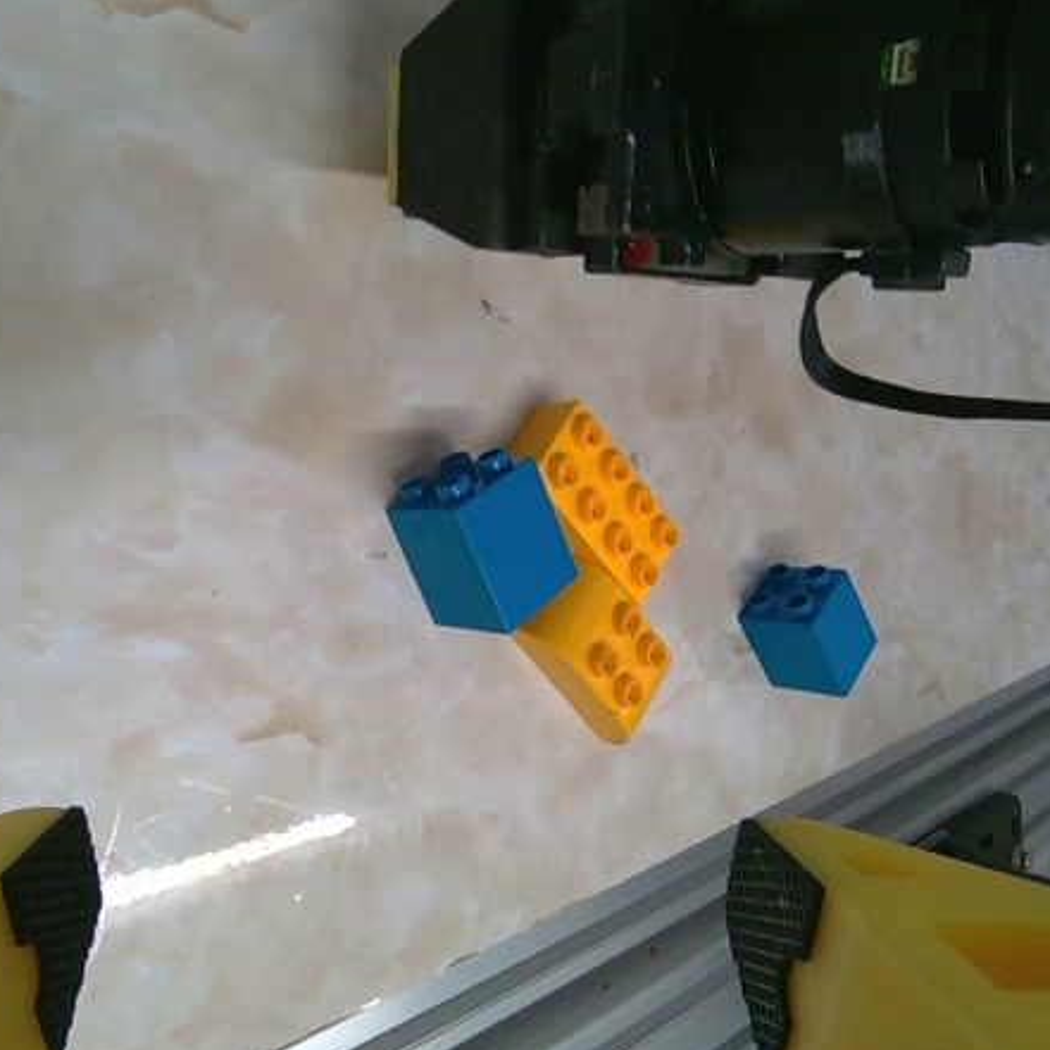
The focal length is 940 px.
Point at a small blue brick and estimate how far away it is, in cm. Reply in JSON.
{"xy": [810, 629], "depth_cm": 34.3}
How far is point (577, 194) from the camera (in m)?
0.20
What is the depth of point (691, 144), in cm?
18.6
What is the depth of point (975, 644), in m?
0.49
